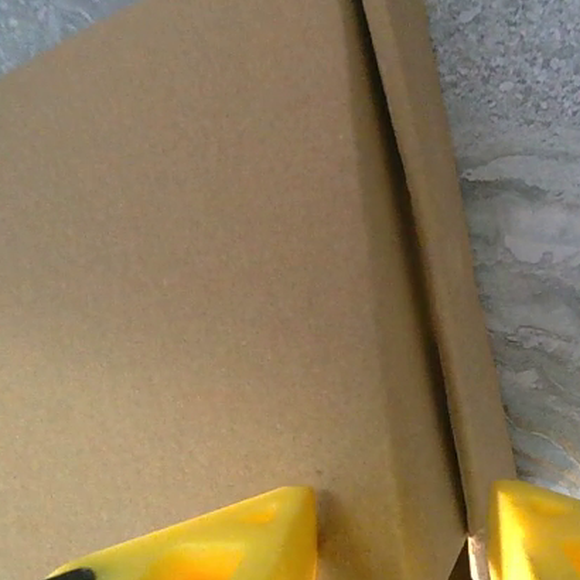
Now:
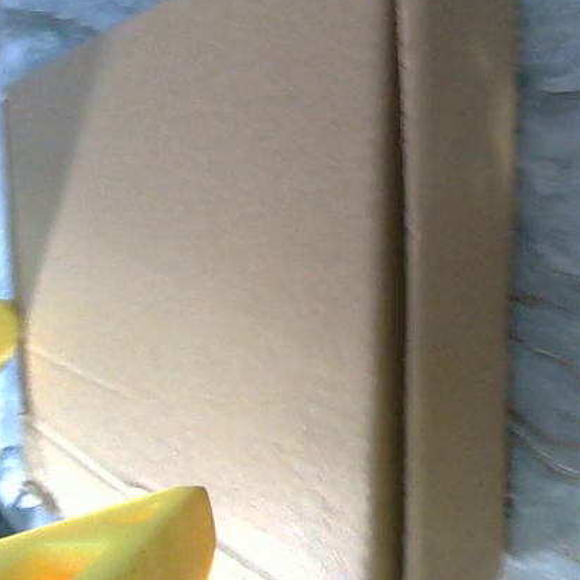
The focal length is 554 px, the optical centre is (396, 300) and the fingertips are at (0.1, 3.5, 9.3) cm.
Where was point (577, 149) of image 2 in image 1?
[497, 229]
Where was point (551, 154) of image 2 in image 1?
[476, 232]
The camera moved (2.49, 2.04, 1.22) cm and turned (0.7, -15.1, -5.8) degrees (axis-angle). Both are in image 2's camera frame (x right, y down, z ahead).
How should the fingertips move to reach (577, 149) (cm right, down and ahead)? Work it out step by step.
In image 1: (497, 229)
Lens distortion: small
Without the rotation = (497, 229) rotated by (-0.7, 15.1, 5.8) degrees = (666, 249)
Shift in y = 249 - 149 = 100 px
Pixels from centre = 249 - 300 = -51 px
Depth = (focal length * move down - pixels from centre * move ahead) / shift = (554 * 2.04 - (-51) * 1.22) / 100 = (1130.16 - (-62.22)) / 100 = 1192.38 / 100 = 11.9 cm
Right of the camera = (x - centre x) * depth / focal length = (577 - 396) * 11.9 / 554 = 3.9 cm
Down from the camera = (y - centre y) * depth / focal length = (149 - 300) * 11.9 / 554 = -3.2 cm
From the fingertips = (right, down, depth) - fingertips = (3.9, -3.2, 11.9) - (0.1, 3.5, 9.3) = (3.8, -6.7, 2.6) cm
Between the fingers? no
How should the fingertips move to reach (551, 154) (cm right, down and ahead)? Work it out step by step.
In image 1: (476, 232)
Lens distortion: small
Without the rotation = (476, 232) rotated by (-0.7, 15.1, 5.8) degrees = (641, 251)
Shift in y = 251 - 154 = 97 px
Pixels from centre = 251 - 300 = -49 px
Depth = (focal length * move down - pixels from centre * move ahead) / shift = (554 * 2.04 - (-49) * 1.22) / 97 = (1130.16 - (-59.78)) / 97 = 1189.94 / 97 = 12.3 cm
Right of the camera = (x - centre x) * depth / focal length = (551 - 396) * 12.3 / 554 = 3.4 cm
Down from the camera = (y - centre y) * depth / focal length = (154 - 300) * 12.3 / 554 = -3.2 cm
From the fingertips = (right, down, depth) - fingertips = (3.4, -3.2, 12.3) - (0.1, 3.5, 9.3) = (3.3, -6.7, 3.0) cm
Between the fingers? no
